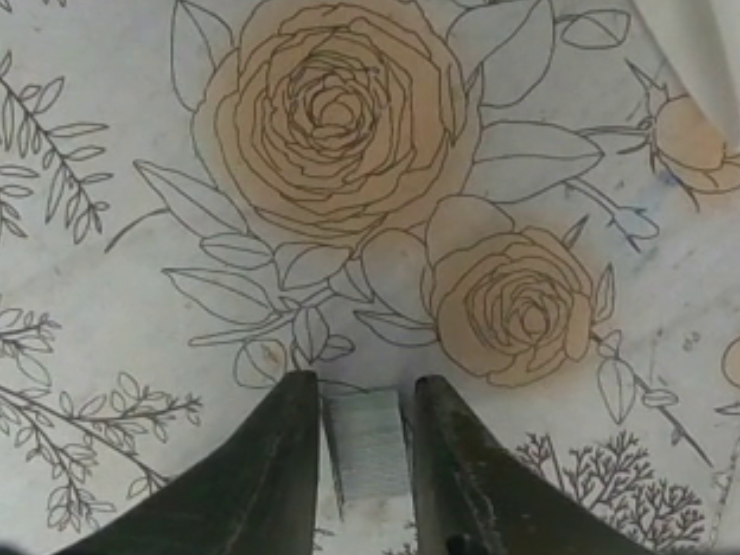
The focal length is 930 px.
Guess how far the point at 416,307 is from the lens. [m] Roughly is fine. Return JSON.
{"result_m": 0.15}

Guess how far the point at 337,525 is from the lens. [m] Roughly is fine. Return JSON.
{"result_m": 0.16}

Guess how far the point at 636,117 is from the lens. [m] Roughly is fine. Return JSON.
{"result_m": 0.14}

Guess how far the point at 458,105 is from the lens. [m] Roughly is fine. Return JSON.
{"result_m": 0.14}

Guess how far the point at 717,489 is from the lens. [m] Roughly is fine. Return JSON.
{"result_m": 0.16}

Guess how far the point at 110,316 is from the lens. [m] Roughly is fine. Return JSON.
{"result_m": 0.15}

